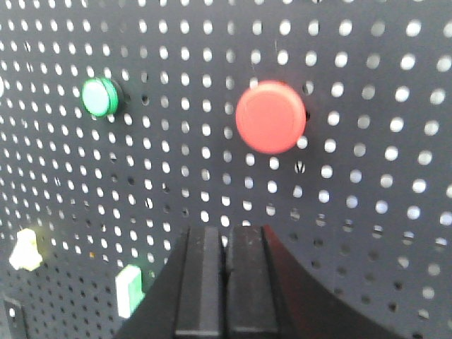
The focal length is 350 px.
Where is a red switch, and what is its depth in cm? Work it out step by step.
Pixel: (270, 112)
Edge pixels: (270, 80), (270, 153)
Size in pixels = 153 - 80 = 73 px
Physical size ≈ 4.1 cm
Depth = focal length × physical size / size in pixels = 350 × 4.1 / 73 = 19.7 cm
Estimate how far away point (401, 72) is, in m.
0.184
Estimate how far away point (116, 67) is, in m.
0.254
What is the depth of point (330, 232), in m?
0.218
